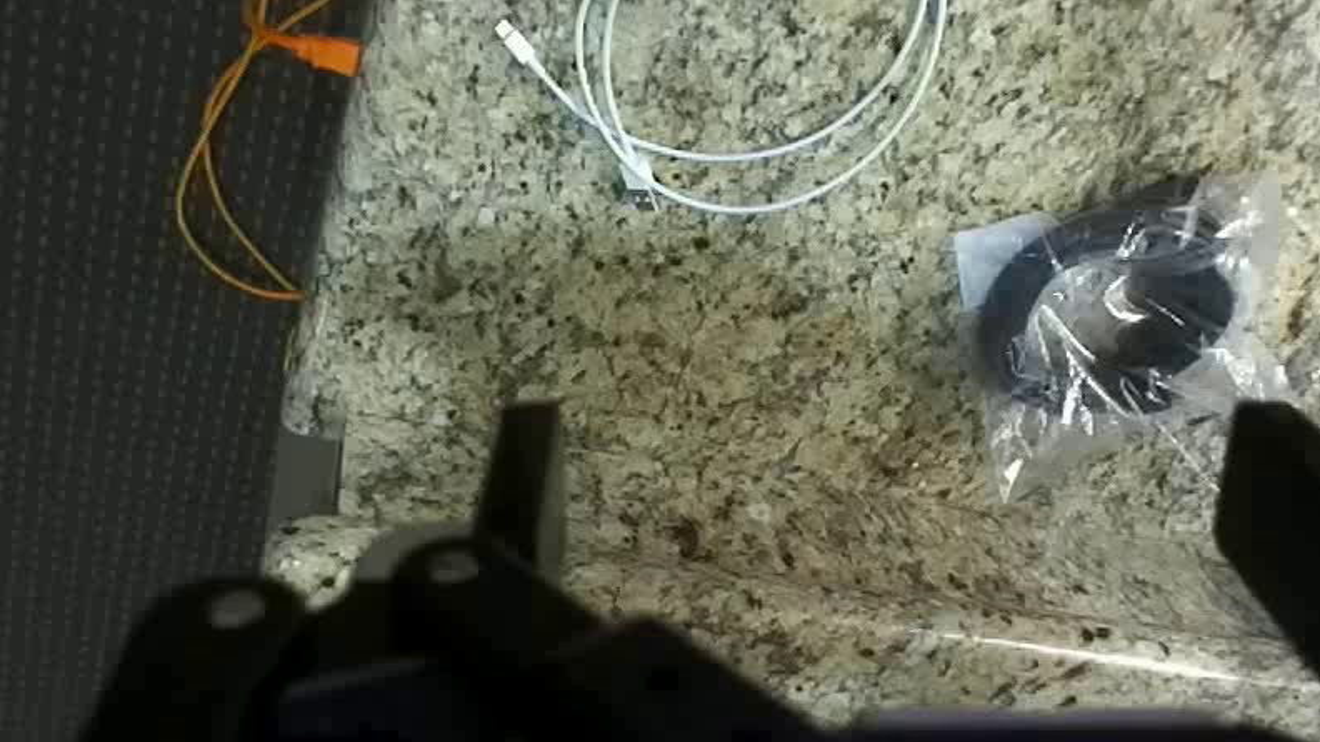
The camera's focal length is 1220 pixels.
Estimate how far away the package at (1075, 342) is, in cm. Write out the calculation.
Real size ~ 14.4 cm
Endpoints: (974, 367), (1258, 300)
Size in pixels = sqrt((1258 - 974)**2 + (367 - 300)**2) = 292 px
Depth = focal length * real size / size in pixels = 1220 * 14.4 / 292 = 60.2 cm
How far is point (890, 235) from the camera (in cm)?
60.0
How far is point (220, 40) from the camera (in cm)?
131.8
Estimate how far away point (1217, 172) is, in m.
0.611
